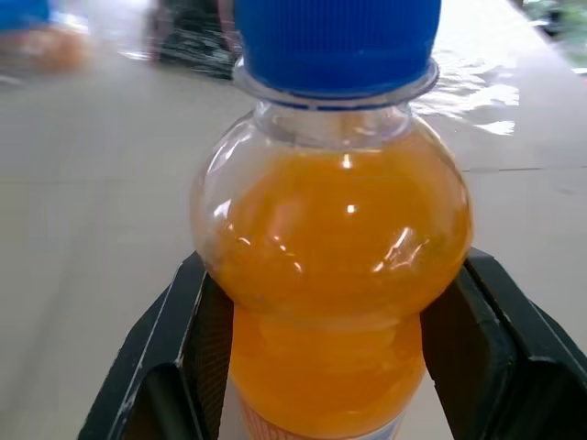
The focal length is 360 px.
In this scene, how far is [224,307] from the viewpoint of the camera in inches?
2.90

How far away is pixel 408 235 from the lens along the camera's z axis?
66mm

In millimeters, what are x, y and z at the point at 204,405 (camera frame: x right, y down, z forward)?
(-15, 32, 63)

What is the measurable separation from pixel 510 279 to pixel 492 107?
0.28 metres

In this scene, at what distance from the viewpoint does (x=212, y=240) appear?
70mm

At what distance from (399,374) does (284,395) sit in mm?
27

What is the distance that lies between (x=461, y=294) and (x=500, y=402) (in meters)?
0.02

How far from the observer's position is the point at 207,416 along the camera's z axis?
0.212 ft

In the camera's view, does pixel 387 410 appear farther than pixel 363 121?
Yes

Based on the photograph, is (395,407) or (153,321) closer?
(153,321)

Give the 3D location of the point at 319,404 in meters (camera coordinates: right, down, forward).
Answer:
(0.007, 0.043, 0.084)

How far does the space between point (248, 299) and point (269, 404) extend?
38 millimetres

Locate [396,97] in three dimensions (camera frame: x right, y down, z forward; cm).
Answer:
(1.8, -2.0, 5.9)

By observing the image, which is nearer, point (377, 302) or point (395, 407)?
point (377, 302)

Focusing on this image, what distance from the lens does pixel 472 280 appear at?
0.07 meters

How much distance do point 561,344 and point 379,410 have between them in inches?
1.85

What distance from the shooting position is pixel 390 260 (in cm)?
6.5

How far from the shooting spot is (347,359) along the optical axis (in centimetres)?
7.5

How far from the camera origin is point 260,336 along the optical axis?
3.03 inches

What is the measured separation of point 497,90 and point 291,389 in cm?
33.9

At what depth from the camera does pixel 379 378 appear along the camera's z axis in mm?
83
